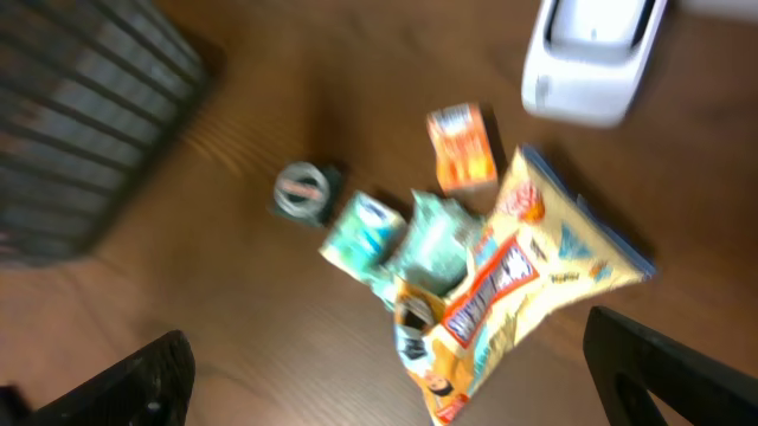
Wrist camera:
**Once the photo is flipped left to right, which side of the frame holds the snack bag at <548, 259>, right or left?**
left

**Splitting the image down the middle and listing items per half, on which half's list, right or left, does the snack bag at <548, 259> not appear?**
left

